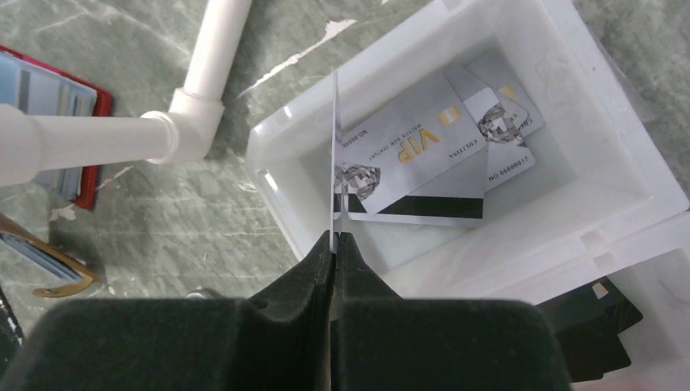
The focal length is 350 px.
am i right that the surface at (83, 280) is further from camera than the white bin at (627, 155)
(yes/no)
yes

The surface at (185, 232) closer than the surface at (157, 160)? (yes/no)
no

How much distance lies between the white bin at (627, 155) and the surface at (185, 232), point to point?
28.9 centimeters

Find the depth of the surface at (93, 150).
17.5 centimeters

